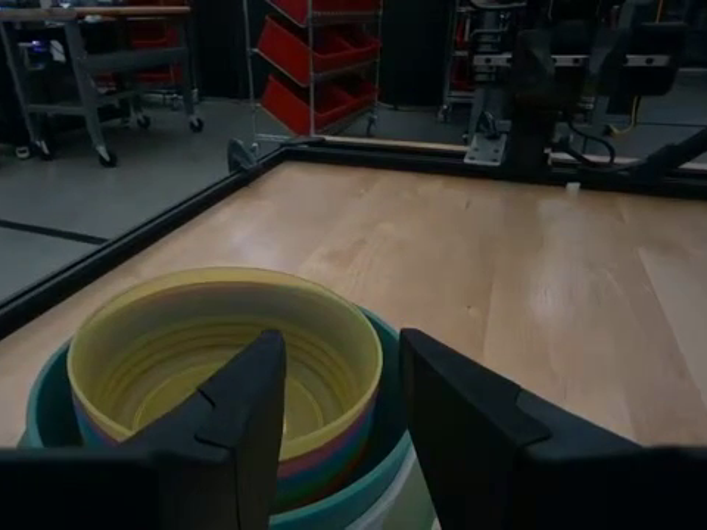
What distance is the yellow bowl @ (168, 331) from the robot's fingertips? (Unit: cm)

14 cm

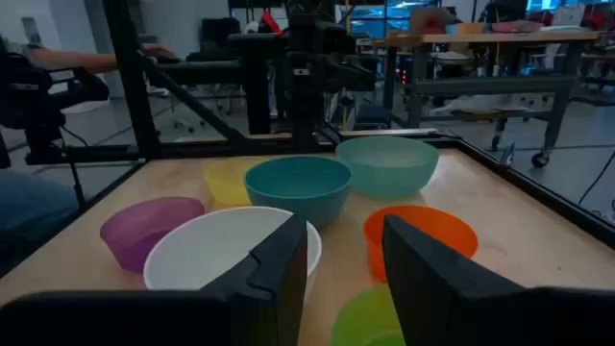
What distance is the white bowl @ (209, 243) from the robot's fingertips? (Unit: cm)

26 cm

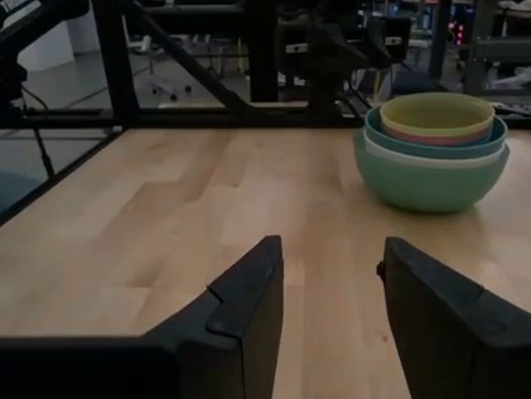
What distance is the white bowl @ (376, 150) from the robot's fingertips? (Unit: cm)

34 cm

